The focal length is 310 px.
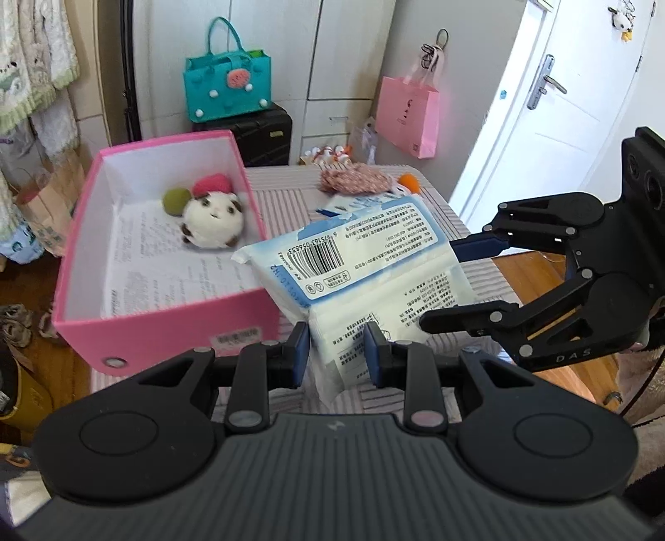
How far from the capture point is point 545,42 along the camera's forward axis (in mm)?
619

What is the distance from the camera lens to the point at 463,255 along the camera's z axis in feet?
0.68

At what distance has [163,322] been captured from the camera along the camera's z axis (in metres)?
0.21

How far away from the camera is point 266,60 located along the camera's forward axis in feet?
2.77

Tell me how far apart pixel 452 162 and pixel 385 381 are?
1049 mm

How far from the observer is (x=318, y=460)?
1.85 inches

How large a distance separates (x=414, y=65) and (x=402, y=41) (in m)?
0.21

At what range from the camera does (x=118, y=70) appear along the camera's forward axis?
2.896ft

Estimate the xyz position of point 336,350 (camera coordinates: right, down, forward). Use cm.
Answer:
(0.1, 4.7, 15.3)

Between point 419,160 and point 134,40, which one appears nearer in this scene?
point 134,40

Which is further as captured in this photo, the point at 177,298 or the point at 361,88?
the point at 361,88

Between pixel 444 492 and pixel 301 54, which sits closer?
pixel 444 492

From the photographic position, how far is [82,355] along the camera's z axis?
19.5 centimetres

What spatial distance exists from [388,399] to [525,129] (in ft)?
3.42

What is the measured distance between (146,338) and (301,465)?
0.741 feet

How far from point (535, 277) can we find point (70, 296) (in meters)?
1.84

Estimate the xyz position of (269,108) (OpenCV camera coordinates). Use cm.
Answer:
(-23.6, -53.8, 102.0)

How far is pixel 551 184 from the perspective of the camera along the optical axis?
1.17 meters

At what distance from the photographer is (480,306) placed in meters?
0.16

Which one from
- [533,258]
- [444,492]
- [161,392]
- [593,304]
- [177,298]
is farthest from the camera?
[533,258]

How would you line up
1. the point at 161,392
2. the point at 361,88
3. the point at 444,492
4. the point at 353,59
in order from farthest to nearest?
the point at 361,88 > the point at 353,59 > the point at 161,392 > the point at 444,492

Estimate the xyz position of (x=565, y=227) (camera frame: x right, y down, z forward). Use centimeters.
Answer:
(15.3, -1.9, 16.4)

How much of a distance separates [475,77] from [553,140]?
0.46 m
